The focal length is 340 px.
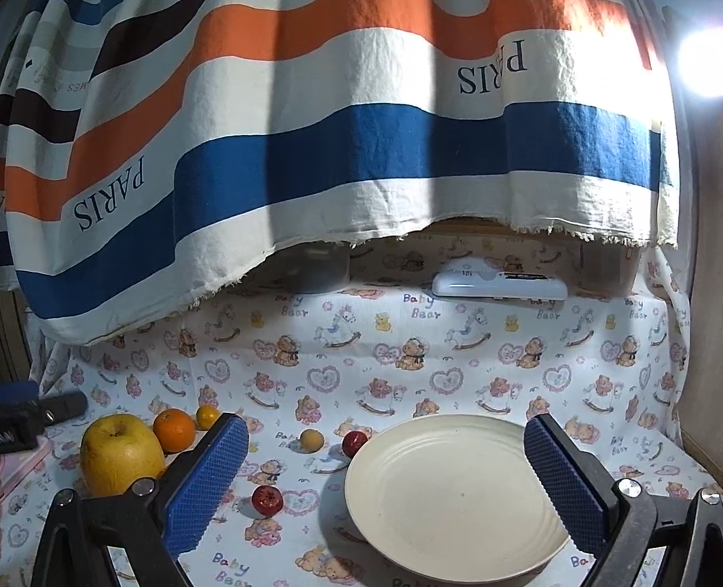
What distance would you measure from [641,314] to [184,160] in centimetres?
49.1

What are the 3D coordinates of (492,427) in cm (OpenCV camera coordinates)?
(13.2, 13.6, 30.1)

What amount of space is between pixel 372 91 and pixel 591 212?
0.676 ft

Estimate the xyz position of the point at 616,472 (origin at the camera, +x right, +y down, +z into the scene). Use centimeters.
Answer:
(28.0, 19.4, 24.6)

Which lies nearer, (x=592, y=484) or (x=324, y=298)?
(x=592, y=484)

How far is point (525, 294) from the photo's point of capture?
0.30 m

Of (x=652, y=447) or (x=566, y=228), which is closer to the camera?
(x=566, y=228)

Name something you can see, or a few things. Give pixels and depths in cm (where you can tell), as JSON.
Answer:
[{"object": "bright lamp", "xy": [713, 62]}, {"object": "yellow apple", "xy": [121, 455], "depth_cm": 19.4}, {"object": "empty plate", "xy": [458, 496], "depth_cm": 23.0}, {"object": "tan fruit", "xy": [312, 439], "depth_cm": 30.4}, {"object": "striped cloth", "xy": [333, 144], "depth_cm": 25.5}]

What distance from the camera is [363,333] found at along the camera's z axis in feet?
1.09

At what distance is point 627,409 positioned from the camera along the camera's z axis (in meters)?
0.28

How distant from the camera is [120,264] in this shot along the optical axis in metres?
0.30

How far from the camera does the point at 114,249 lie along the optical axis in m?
0.30

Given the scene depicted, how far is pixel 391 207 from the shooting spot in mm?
258

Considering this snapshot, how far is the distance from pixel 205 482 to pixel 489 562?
20.5cm

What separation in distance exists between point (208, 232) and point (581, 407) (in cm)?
41.2

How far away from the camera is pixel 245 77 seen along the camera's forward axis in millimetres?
229

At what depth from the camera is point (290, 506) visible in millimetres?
235

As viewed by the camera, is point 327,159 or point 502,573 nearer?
point 502,573
